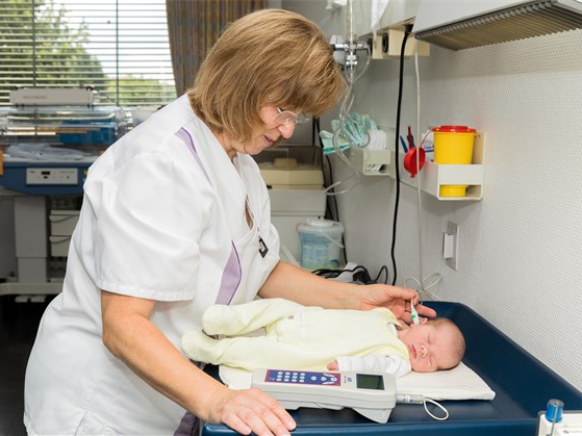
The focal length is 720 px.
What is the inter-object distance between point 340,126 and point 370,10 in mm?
362

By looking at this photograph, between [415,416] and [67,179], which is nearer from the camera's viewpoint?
[415,416]

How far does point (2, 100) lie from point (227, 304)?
13.3 ft

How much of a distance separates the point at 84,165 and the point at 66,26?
1.35 meters

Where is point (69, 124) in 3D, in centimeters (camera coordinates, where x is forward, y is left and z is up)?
(432, 132, 56)

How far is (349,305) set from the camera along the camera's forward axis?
171 centimetres

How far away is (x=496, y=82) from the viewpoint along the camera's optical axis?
159 centimetres

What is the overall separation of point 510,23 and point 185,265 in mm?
733

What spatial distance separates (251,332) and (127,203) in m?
0.46

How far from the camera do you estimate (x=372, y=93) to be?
2.68 metres

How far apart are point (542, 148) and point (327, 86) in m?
0.43

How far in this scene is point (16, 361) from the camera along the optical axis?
356 cm

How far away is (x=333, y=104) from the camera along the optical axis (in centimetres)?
142

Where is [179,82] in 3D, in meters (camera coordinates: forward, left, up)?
(4.92, 0.76, 0.92)

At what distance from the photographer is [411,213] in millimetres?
2172

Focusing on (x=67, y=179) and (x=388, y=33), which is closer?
(x=388, y=33)

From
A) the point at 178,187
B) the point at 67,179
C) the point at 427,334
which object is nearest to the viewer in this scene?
the point at 178,187

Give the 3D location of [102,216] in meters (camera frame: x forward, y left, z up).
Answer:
(1.24, 0.32, 0.00)

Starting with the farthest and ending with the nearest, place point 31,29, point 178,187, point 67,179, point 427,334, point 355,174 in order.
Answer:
point 31,29 → point 67,179 → point 355,174 → point 427,334 → point 178,187

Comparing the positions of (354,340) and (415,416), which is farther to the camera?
(354,340)

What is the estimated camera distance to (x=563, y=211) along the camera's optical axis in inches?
51.6

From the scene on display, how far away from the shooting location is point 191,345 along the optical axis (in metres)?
1.37

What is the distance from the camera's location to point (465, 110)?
1767 millimetres
